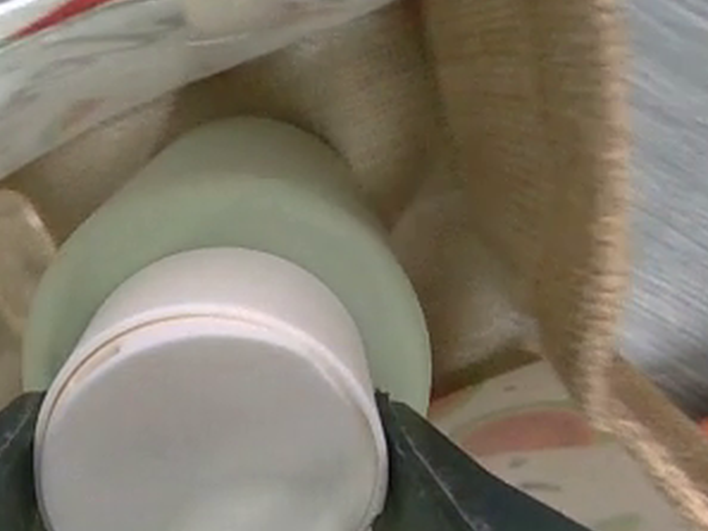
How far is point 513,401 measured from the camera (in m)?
0.250

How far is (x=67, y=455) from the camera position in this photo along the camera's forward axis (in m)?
0.116

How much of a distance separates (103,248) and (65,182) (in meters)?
0.121

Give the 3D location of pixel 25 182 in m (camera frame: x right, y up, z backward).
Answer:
(-0.093, 0.024, -0.257)

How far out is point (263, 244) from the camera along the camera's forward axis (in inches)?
5.78

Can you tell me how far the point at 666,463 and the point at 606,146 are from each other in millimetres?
53

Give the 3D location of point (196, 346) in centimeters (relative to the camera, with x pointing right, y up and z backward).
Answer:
(-1.9, -1.0, -11.4)

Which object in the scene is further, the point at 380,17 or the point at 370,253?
the point at 380,17

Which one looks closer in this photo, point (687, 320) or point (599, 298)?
point (599, 298)

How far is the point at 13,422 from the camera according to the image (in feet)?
0.404

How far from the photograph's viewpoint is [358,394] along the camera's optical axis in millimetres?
119

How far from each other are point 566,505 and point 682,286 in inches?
4.44

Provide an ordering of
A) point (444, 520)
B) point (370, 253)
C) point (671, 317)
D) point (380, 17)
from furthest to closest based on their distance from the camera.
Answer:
point (671, 317) → point (380, 17) → point (370, 253) → point (444, 520)

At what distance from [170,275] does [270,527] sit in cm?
3.7

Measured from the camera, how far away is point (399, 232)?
270 mm

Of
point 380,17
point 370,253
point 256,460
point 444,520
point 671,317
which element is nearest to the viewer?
point 444,520

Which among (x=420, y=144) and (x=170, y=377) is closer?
(x=170, y=377)

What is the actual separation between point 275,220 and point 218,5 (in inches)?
1.38

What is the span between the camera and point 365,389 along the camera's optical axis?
123 millimetres

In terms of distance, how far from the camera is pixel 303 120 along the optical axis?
0.262m

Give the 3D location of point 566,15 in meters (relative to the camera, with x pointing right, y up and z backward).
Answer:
(0.027, 0.032, -0.125)

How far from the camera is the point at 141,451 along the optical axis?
117 millimetres
